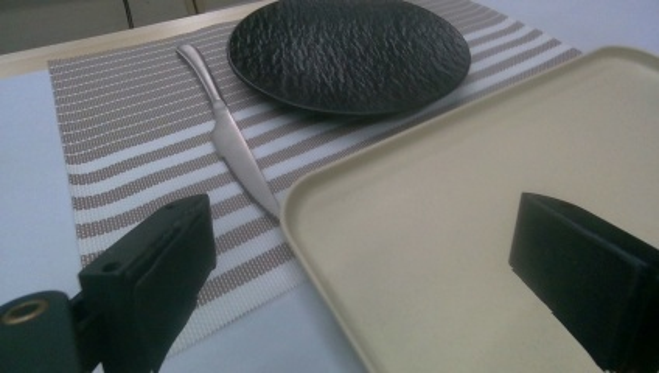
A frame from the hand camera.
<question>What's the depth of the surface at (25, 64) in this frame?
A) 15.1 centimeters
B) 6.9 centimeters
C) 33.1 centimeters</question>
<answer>C) 33.1 centimeters</answer>
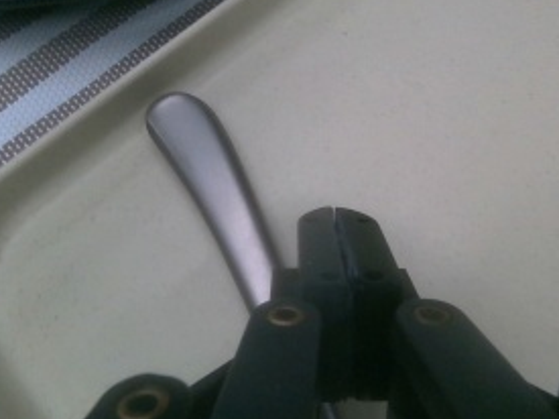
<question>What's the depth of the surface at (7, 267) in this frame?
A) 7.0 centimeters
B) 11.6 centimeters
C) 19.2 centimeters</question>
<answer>B) 11.6 centimeters</answer>
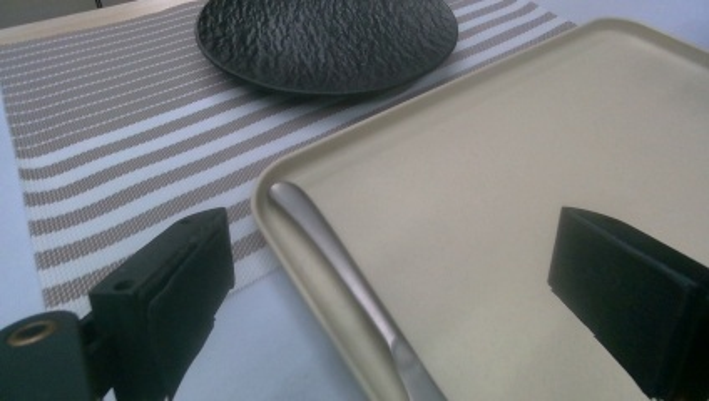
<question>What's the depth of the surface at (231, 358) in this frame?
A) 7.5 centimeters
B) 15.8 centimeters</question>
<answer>B) 15.8 centimeters</answer>
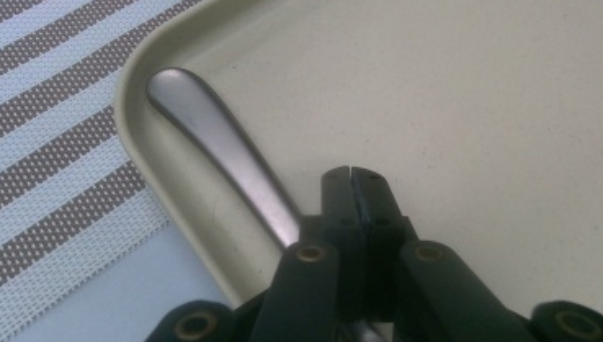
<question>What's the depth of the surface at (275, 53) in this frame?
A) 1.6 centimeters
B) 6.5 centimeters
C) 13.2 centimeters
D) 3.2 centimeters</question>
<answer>C) 13.2 centimeters</answer>
